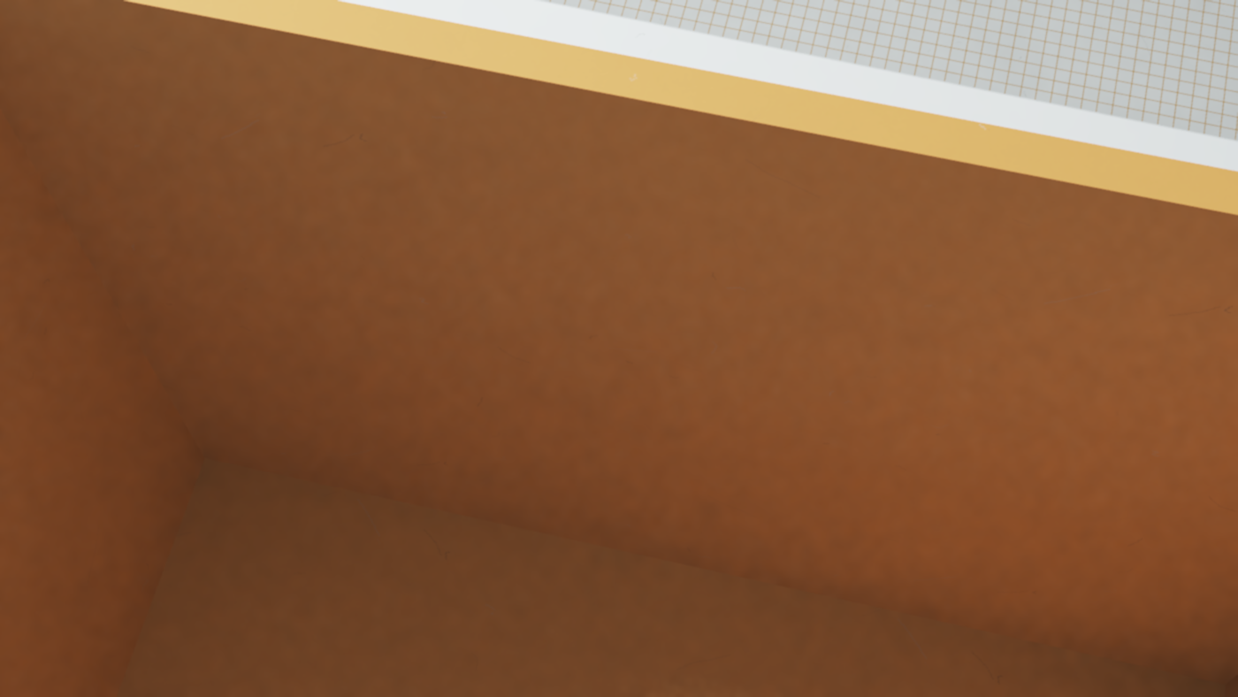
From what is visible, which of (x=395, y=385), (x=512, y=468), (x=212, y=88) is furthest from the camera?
(x=512, y=468)

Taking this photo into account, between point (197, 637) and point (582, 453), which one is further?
point (197, 637)

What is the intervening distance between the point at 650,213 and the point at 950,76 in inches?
48.23

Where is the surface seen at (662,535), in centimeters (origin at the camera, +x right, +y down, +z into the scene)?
(1.2, 4.9, 44.7)

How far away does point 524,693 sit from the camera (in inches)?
17.64

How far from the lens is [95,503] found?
40.8cm

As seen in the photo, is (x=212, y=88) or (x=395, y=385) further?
(x=395, y=385)

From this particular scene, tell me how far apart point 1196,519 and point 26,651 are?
26.1cm

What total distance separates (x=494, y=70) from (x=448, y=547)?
219mm

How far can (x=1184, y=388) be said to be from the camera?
1.025 feet

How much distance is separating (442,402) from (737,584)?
0.108 metres

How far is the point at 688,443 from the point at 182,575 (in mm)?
159

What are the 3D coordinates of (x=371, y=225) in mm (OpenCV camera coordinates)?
(-48, -24, 330)

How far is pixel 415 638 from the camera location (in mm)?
455

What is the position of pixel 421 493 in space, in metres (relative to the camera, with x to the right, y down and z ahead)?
(-0.054, 0.039, 0.462)

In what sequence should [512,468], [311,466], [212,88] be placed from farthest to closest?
[311,466] > [512,468] > [212,88]

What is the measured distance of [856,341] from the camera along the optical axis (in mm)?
326

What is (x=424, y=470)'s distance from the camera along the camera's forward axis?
0.445 meters

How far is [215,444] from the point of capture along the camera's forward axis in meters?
0.466

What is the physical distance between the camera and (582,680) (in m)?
0.450

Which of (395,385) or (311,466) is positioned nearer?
(395,385)

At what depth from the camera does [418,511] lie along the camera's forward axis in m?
0.471

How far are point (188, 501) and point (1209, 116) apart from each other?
118.9 centimetres
